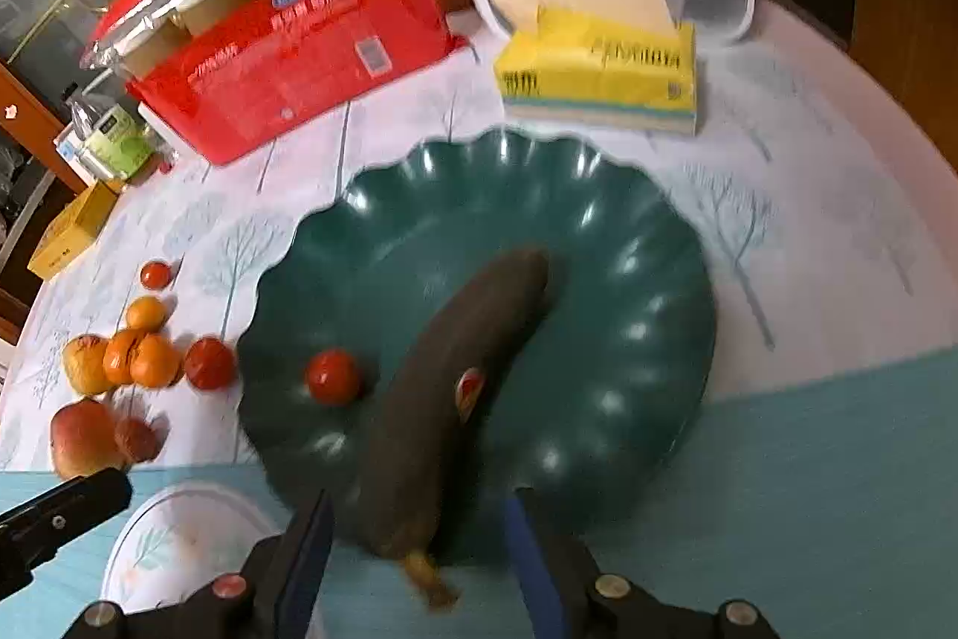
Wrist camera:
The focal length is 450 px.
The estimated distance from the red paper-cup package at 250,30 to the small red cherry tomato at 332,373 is 32 cm.
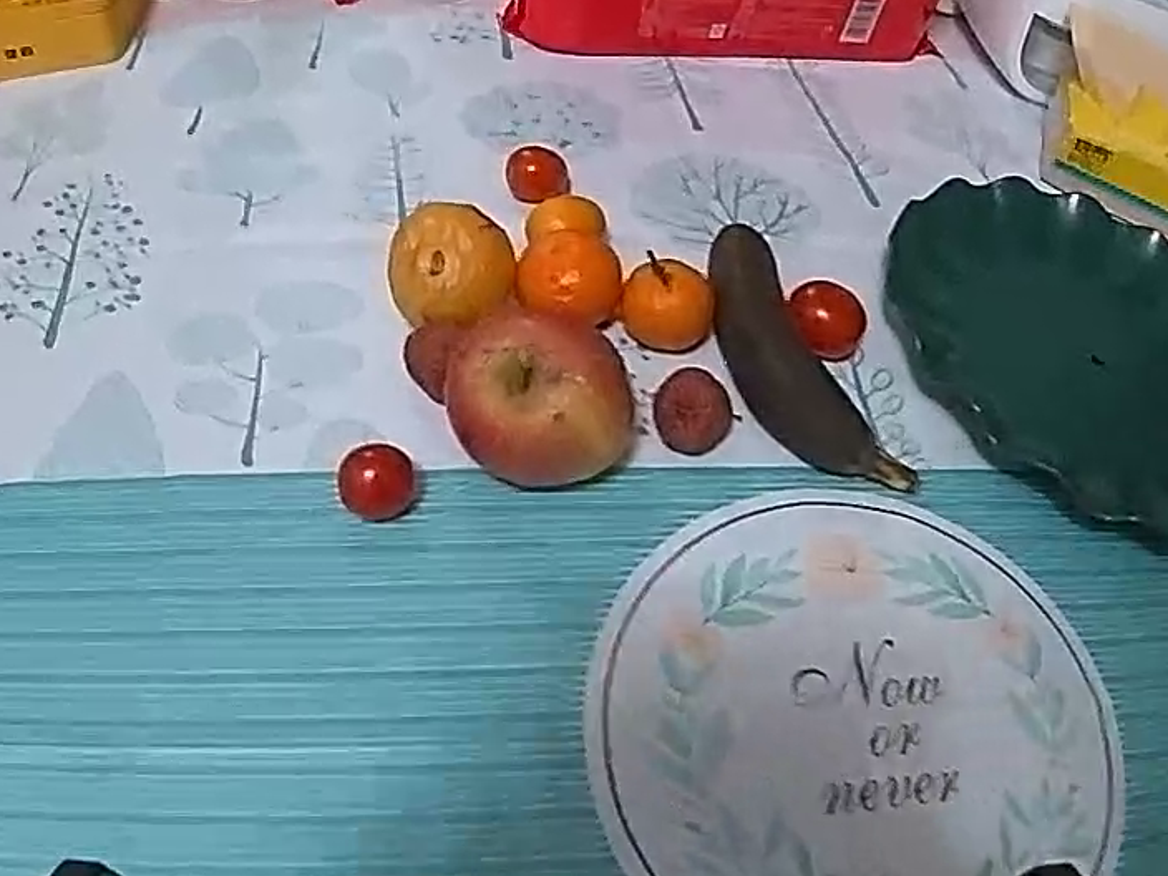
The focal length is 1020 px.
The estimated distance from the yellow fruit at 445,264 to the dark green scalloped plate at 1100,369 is 32 cm.
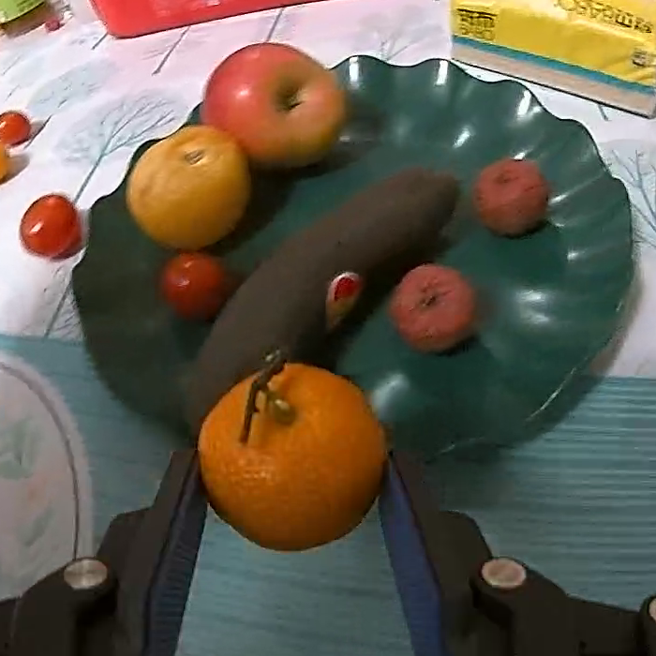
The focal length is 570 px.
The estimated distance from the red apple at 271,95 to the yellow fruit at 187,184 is 6 cm.
